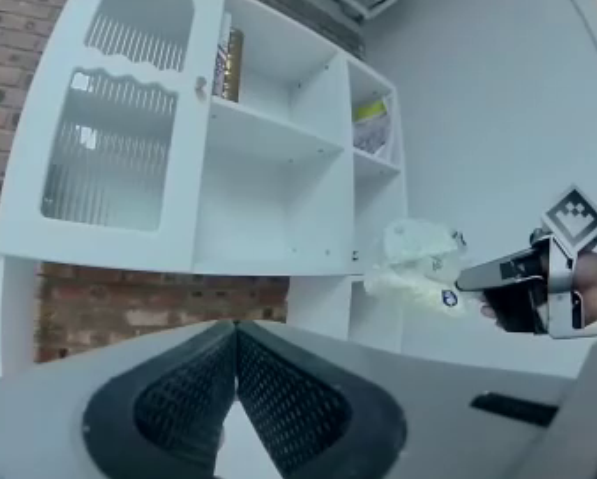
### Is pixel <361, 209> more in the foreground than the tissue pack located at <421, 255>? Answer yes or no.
No.

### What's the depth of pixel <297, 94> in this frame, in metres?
0.839 metres.

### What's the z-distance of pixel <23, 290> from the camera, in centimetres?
32.4 centimetres.

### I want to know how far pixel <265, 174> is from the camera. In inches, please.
31.3 inches.

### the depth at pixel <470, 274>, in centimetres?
33.0 centimetres.

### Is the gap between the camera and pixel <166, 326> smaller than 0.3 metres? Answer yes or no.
No.

